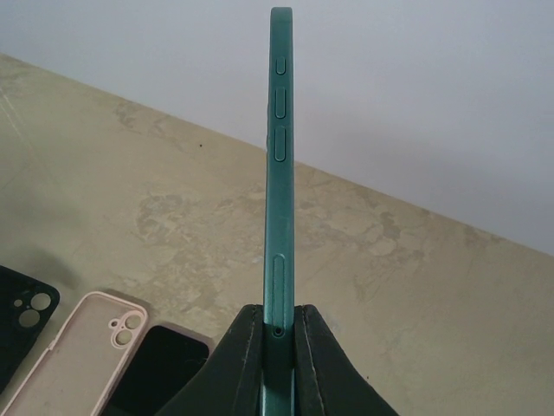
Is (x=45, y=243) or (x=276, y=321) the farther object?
(x=45, y=243)

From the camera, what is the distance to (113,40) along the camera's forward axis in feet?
1.659

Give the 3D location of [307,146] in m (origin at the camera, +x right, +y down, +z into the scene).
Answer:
(0.046, -0.091, 0.516)

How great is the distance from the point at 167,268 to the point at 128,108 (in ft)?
1.037

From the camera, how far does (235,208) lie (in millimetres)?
473

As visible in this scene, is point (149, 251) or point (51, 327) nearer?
point (51, 327)

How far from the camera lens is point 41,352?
0.335m

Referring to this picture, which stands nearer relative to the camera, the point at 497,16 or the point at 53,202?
the point at 497,16

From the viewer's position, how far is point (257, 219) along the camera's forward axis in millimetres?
466

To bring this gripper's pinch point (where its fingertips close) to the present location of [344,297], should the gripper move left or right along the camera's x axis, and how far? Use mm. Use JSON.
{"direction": "right", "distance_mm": 80}

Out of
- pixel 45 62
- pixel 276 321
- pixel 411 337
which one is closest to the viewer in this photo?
pixel 276 321

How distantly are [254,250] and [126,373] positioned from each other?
0.192 metres

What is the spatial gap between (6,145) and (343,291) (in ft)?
1.715

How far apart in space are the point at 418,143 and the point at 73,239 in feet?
1.494

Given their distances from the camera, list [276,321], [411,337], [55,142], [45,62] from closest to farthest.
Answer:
[276,321] < [411,337] < [55,142] < [45,62]

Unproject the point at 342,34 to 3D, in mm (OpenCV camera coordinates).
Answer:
(73, -193, 379)

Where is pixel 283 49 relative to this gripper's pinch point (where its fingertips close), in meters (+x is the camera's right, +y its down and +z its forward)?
(0.001, -0.083, 0.013)

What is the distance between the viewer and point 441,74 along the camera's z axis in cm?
37.1

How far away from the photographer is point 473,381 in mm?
368

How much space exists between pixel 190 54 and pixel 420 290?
17.46 inches

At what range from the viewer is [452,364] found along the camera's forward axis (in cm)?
37.7

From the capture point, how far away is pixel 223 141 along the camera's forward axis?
55.2cm

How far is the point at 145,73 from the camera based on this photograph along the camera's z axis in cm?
53.1

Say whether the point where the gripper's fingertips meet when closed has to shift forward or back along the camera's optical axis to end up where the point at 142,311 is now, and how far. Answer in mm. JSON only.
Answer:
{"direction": "forward", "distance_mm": 270}

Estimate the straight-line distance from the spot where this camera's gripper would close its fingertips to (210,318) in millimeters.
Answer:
305

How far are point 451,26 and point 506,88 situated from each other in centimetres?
9.2

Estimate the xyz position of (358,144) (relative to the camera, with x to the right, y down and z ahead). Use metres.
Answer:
(0.115, -0.087, 0.479)
